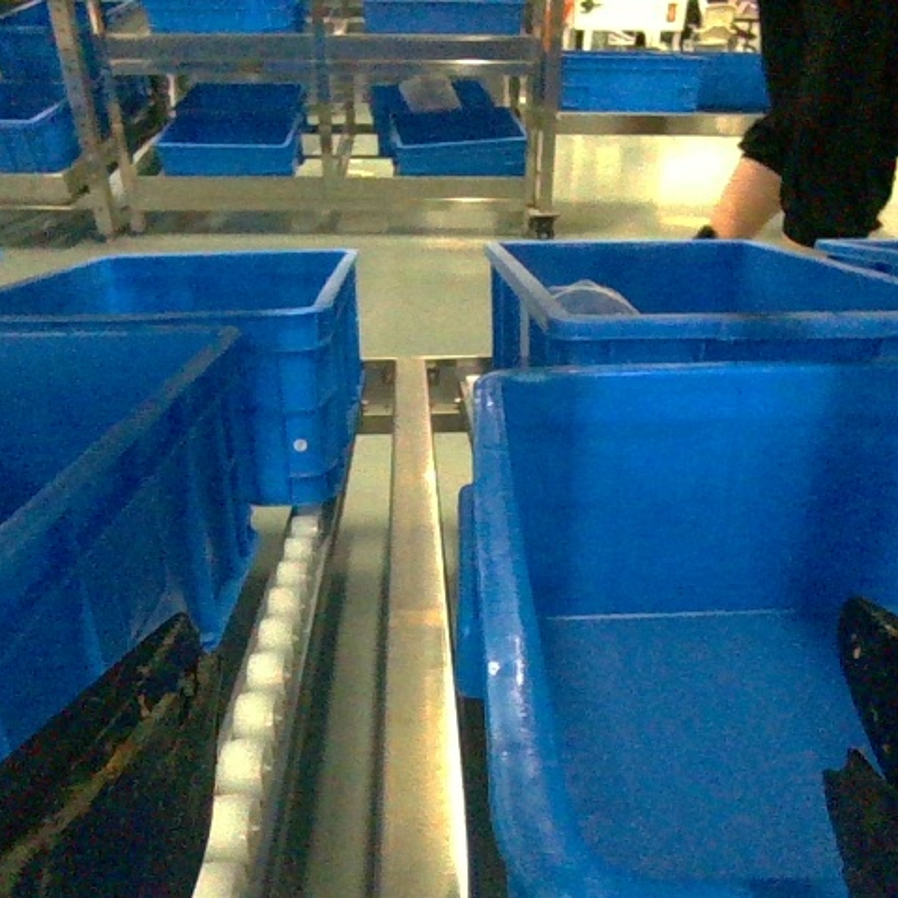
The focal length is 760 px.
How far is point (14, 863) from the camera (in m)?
0.065
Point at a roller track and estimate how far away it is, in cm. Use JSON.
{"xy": [277, 635], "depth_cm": 47.2}
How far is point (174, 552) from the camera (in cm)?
39.8
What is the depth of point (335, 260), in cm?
91.9
